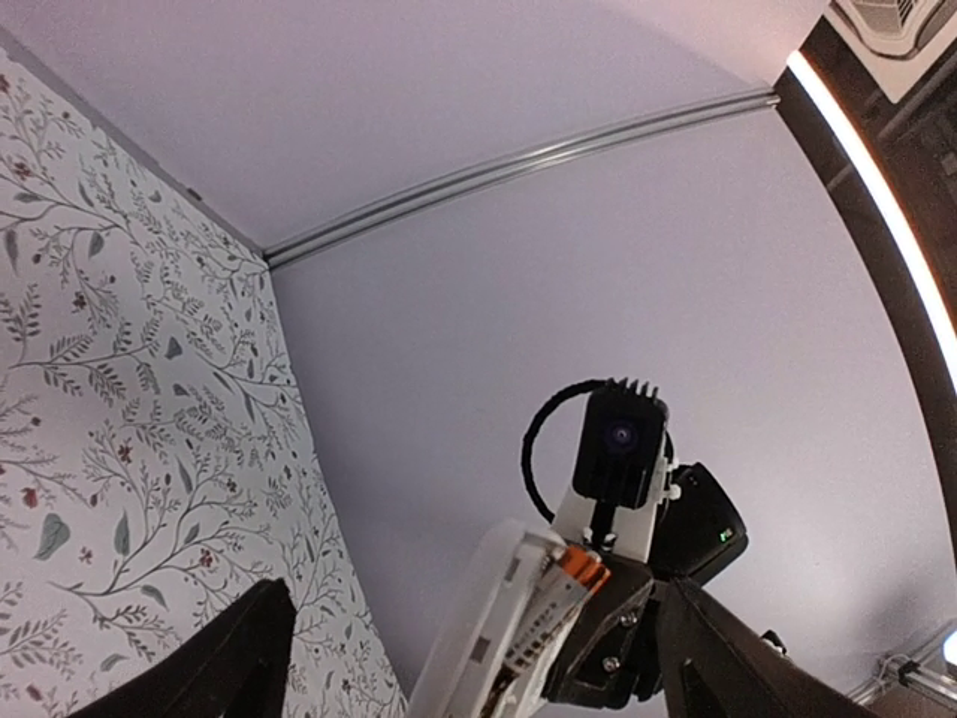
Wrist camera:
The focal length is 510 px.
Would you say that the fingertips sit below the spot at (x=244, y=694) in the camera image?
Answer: no
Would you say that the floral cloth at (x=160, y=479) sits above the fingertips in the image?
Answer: yes
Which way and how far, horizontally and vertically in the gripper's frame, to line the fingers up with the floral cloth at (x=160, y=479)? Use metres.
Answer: left: 0.233 meters / down: 0.135 meters
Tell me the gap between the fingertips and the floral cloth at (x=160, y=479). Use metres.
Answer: 0.330 meters
